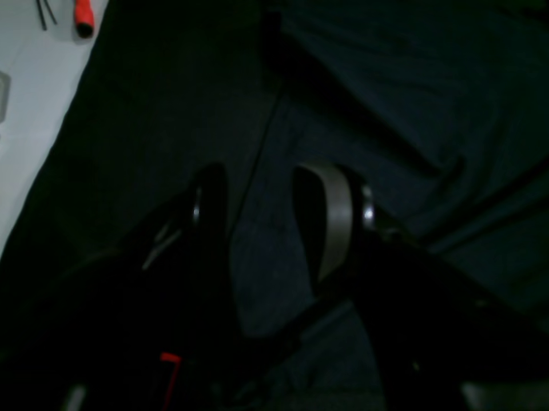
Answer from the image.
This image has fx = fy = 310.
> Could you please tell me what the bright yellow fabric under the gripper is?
The fabric under the gripper is actually dark, not bright yellow, and I can't tell what item it is.
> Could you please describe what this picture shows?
A dark gripper with two fingers is held over dark, wrinkled fabric, with part of a pale surface and a red object in the upper left corner.
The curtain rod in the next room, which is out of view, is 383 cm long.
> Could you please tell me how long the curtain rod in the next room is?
The curtain rod in the next room is 383 cm long.
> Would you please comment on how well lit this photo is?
The photo is very dim, with much of the scene lost in deep shadow.
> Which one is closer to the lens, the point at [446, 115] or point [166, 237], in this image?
Point [166, 237].
